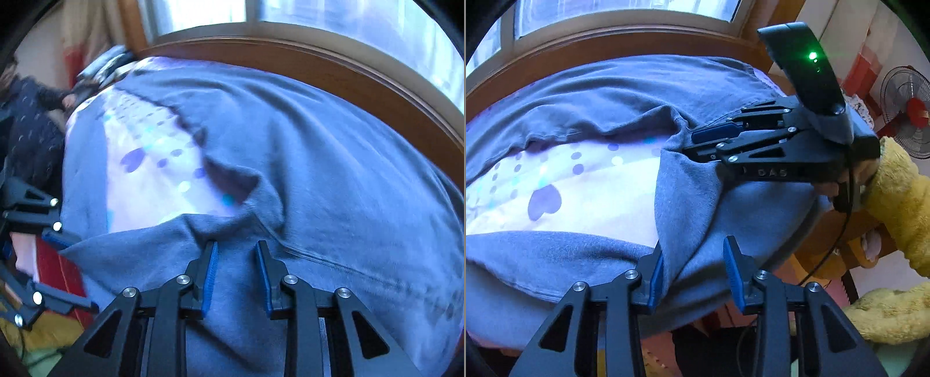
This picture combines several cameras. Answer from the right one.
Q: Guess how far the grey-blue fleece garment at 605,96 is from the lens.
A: 213 mm, roughly.
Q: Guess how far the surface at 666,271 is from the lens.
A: 97 mm, roughly.
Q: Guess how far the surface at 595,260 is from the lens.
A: 120 mm, roughly.
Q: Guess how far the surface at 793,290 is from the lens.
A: 67 mm, roughly.
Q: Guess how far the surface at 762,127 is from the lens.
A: 142 mm, roughly.
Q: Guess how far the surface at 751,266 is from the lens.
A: 85 mm, roughly.
